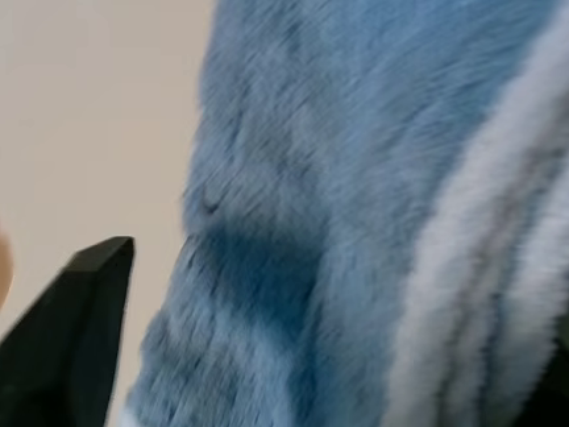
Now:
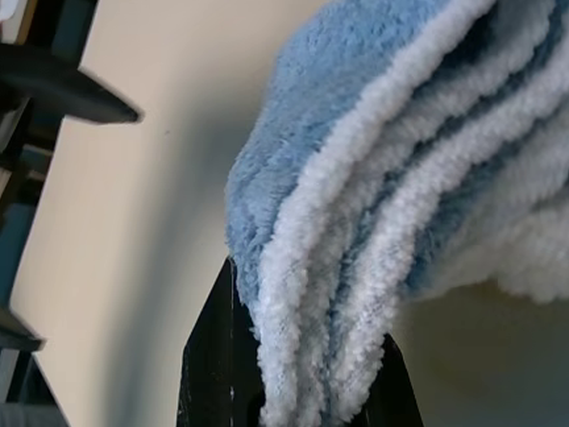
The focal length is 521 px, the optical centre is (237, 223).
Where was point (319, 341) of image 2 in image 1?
moved
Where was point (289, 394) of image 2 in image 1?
moved
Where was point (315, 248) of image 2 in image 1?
moved
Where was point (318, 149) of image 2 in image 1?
moved
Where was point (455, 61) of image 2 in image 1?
moved
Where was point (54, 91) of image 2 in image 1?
out of view
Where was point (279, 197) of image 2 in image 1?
moved
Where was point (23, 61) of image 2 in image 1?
out of view
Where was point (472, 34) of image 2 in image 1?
moved
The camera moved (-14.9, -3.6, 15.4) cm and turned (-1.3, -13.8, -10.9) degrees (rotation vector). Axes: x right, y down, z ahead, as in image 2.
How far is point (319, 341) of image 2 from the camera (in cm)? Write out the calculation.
Same point in image 1: it moved, so can't triangulate
Estimated depth ≈ 7.3 cm
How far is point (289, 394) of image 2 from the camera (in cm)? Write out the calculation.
Same point in image 1: it moved, so can't triangulate
Estimated depth ≈ 7.0 cm
